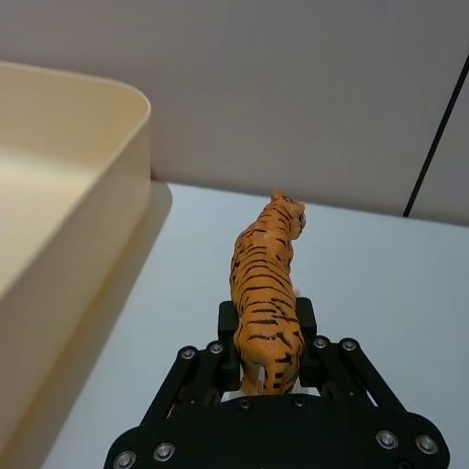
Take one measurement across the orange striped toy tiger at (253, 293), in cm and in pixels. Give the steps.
Physical size ≈ 2.6 cm
Edge pixels: (231, 293), (295, 294)
Size in pixels = √((295 - 231)² + (294 - 293)²) = 64 px
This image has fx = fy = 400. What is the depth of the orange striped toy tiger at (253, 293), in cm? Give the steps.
Depth = focal length × physical size / size in pixels = 400 × 2.6 / 64 = 16.2 cm
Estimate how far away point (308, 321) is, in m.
0.157
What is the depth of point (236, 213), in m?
0.308
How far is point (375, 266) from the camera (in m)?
0.285
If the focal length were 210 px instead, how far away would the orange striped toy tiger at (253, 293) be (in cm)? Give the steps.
Depth = focal length × physical size / size in pixels = 210 × 2.6 / 64 = 8.5 cm
